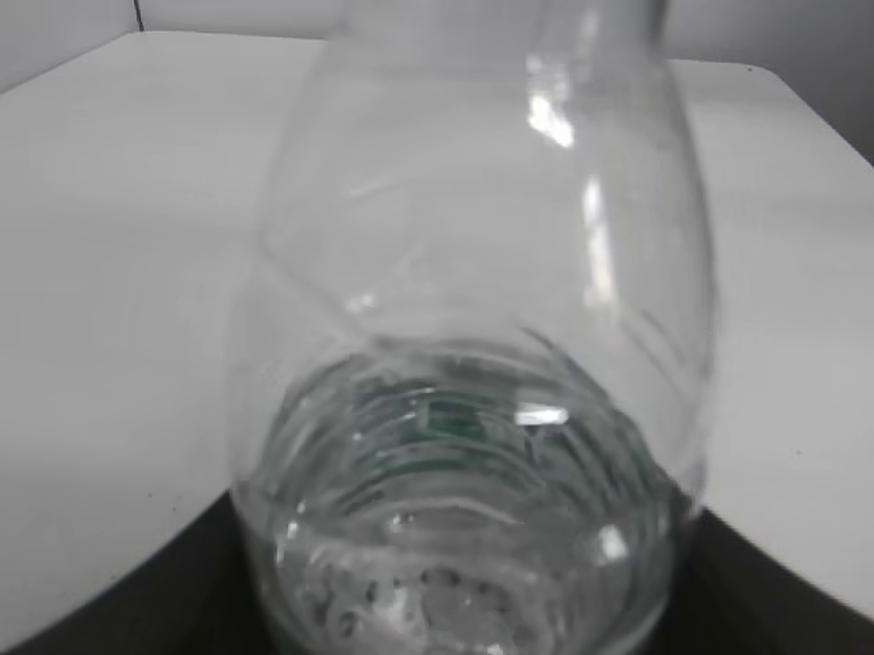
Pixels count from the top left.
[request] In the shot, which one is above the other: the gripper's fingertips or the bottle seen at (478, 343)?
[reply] The bottle seen at (478, 343).
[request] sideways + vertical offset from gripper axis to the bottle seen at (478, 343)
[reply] 1.3cm to the right, 3.8cm down.
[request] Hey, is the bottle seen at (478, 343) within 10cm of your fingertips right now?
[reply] No.
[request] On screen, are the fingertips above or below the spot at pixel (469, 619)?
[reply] Above.
